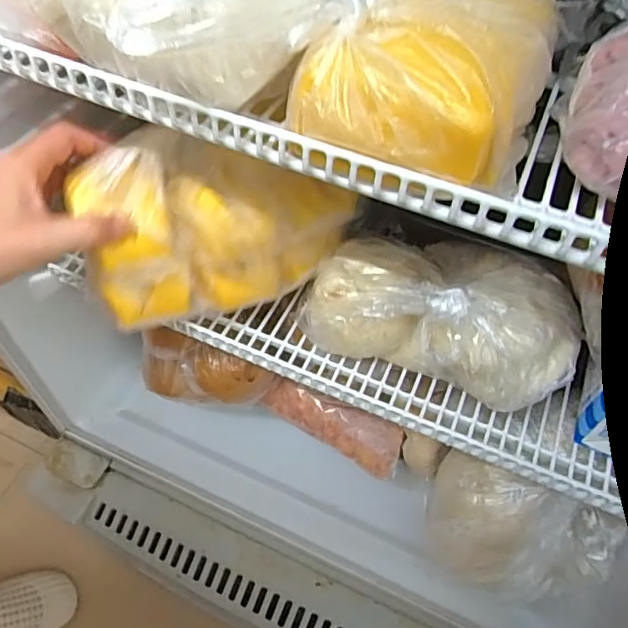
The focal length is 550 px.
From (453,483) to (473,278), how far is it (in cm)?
23.0

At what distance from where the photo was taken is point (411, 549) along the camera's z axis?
0.562 metres

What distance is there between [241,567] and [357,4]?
565 millimetres

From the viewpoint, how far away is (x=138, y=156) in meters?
0.341

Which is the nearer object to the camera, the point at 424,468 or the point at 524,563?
the point at 524,563

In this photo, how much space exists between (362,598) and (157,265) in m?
0.425

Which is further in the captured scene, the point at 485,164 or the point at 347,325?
the point at 347,325

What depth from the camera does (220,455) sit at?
0.623m

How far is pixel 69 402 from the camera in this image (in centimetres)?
63.0

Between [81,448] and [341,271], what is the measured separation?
44.7 centimetres

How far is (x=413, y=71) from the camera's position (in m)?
0.219

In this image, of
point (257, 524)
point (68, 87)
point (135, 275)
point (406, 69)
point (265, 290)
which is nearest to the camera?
point (406, 69)

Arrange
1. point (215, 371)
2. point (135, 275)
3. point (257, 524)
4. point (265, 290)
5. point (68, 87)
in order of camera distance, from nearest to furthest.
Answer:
point (68, 87) < point (135, 275) < point (265, 290) < point (215, 371) < point (257, 524)

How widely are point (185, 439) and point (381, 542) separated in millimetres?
244

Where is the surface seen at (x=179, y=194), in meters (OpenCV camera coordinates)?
(-0.086, -0.077, 0.353)

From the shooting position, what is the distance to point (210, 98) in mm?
258

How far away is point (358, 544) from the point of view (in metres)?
0.570

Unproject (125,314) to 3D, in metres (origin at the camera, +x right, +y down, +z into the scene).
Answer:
(-0.132, 0.000, 0.386)

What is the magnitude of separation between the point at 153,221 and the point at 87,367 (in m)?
0.362

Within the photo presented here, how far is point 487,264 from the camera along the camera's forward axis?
0.352 meters

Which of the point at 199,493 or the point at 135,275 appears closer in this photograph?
the point at 135,275

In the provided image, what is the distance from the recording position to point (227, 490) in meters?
0.598

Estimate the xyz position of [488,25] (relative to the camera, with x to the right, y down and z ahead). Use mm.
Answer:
(70, -115, 219)
